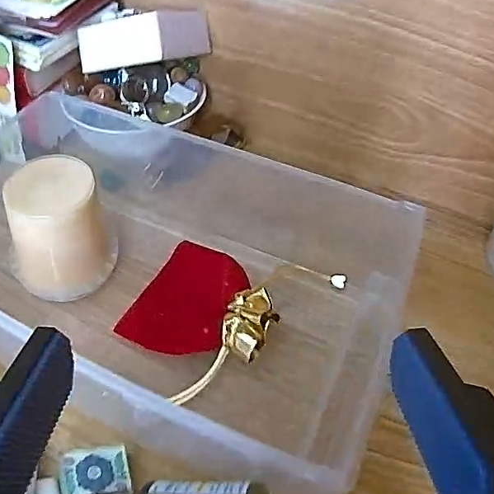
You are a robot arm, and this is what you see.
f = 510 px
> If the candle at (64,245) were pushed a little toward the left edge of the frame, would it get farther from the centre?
yes
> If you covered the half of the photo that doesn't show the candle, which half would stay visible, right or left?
left
